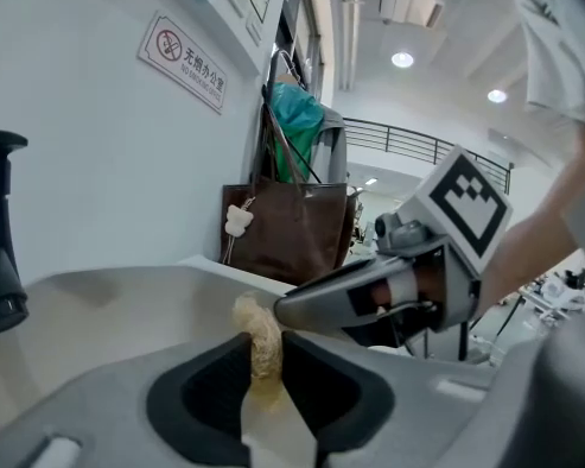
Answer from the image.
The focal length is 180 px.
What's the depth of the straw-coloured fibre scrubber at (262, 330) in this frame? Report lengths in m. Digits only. 0.103
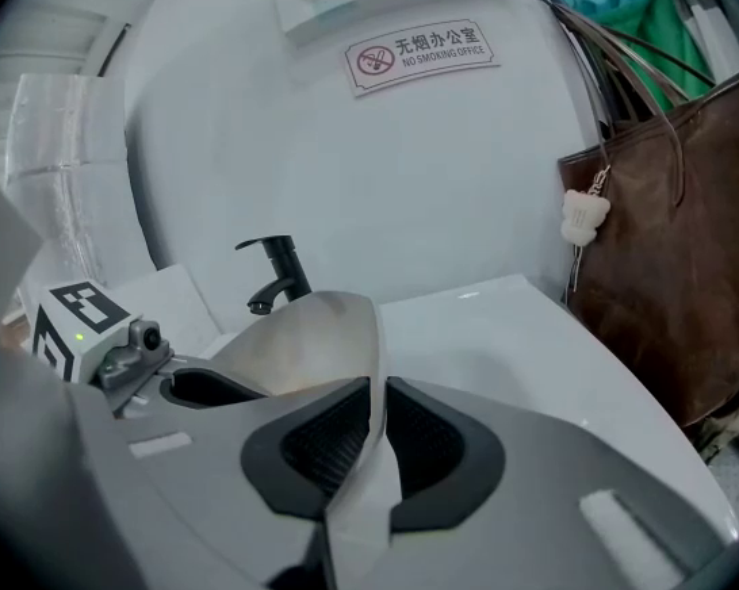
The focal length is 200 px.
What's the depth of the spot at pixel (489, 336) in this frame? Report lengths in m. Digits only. 0.223
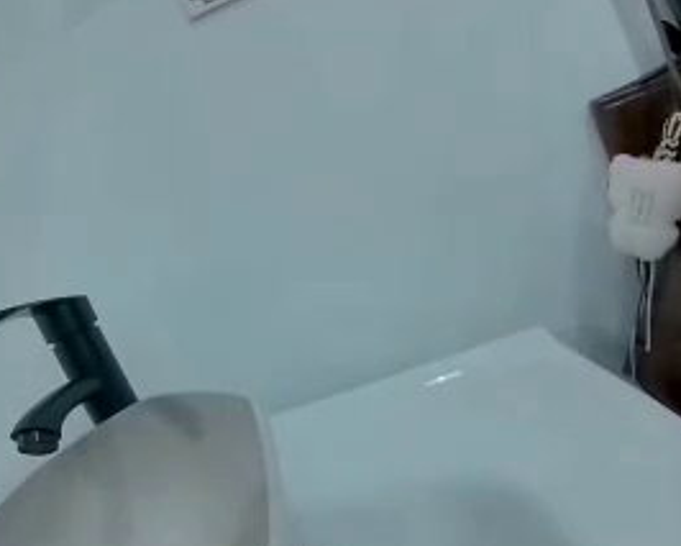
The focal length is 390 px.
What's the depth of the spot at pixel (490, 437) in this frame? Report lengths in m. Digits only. 0.227
